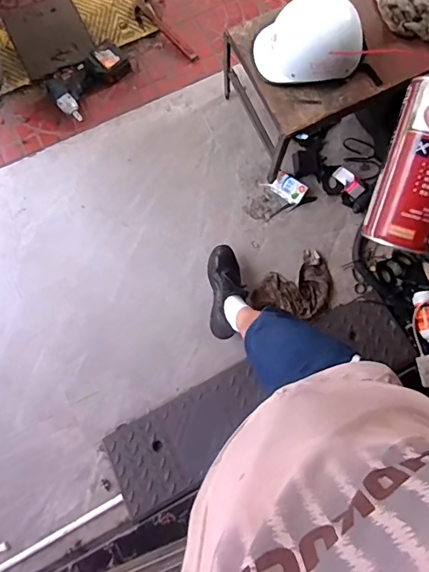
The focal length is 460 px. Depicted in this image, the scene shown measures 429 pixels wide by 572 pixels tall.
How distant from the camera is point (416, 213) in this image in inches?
16.10

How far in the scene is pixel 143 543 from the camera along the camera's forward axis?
1.42 metres

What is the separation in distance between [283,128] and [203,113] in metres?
0.48

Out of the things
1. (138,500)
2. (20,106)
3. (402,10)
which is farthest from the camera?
(20,106)

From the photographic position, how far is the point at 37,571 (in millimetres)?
1471

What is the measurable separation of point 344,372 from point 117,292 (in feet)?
3.38

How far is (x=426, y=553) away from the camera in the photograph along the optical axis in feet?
0.77

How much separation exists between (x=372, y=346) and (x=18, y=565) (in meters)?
1.23

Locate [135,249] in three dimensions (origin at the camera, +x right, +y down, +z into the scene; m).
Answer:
(-0.253, -0.127, 1.518)

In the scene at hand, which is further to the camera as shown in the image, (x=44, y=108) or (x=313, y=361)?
(x=44, y=108)

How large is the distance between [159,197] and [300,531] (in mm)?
1321

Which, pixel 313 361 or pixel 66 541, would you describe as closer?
pixel 313 361

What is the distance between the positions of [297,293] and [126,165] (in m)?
0.71

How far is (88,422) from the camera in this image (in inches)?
59.96

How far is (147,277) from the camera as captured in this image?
1.50 metres

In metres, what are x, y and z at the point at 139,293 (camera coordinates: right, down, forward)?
(-0.235, 0.016, 1.503)

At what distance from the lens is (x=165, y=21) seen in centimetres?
156.9

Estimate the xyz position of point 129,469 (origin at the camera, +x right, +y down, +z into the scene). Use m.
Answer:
(-0.245, 0.535, 1.454)

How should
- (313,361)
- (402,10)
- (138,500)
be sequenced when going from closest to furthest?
(313,361), (402,10), (138,500)

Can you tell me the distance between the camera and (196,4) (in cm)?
158.5

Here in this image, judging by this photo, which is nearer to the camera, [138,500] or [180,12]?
[138,500]

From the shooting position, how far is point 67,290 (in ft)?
5.03

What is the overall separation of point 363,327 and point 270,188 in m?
0.55
